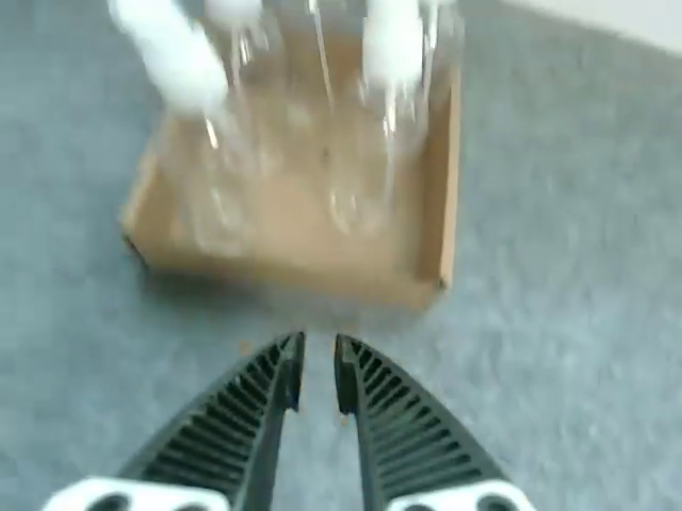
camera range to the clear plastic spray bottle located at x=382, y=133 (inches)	12.1
